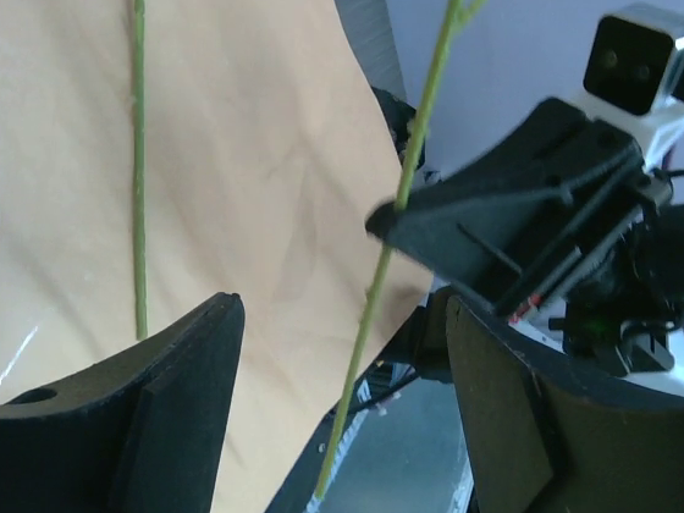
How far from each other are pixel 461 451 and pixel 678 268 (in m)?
0.676

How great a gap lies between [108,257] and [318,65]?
26.7 cm

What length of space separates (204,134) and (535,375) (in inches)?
11.55

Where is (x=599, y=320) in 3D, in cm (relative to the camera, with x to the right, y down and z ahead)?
(16.9, 4.2, 31.0)

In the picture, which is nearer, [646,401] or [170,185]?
[646,401]

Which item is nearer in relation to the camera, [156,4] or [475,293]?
[475,293]

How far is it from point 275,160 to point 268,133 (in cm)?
2.2

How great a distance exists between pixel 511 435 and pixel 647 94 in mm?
201

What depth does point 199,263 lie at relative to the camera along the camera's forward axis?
1.071 ft

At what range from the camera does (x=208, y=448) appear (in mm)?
116

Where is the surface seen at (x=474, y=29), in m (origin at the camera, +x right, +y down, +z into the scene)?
(0.167, -0.286, 0.591)

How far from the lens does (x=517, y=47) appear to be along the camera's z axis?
1.908 ft

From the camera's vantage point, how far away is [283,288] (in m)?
0.407

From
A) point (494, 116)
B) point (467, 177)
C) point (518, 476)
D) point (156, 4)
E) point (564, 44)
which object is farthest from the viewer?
point (494, 116)

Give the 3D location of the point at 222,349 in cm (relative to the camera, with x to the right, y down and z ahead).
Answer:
(-3.1, 2.5, 12.8)

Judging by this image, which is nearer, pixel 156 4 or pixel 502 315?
pixel 502 315

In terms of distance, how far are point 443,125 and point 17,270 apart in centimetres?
57.8

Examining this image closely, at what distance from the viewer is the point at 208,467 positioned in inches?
4.56

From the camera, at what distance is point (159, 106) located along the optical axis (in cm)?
29.5

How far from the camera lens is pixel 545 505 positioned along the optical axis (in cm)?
7.7

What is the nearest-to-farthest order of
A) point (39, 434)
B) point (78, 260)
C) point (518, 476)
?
1. point (39, 434)
2. point (518, 476)
3. point (78, 260)

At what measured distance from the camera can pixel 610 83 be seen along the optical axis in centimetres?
23.0

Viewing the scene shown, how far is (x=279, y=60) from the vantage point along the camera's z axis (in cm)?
39.2
